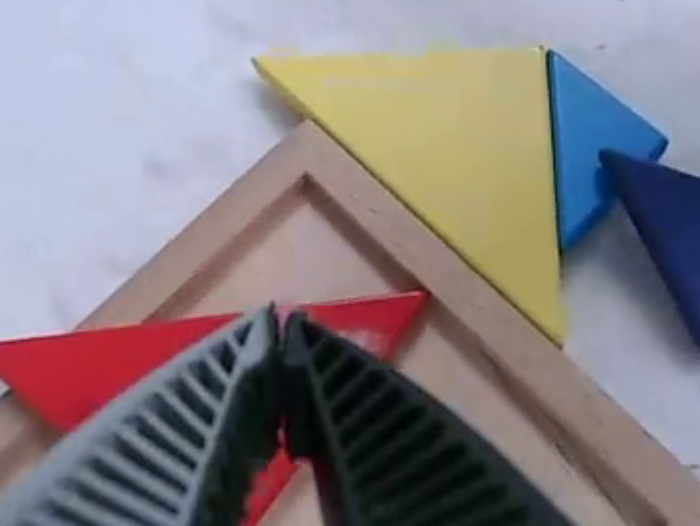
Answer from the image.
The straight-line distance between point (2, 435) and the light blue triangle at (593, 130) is 0.138 m.
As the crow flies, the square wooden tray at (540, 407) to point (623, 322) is 0.024 m.
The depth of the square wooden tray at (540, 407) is 0.180 m.
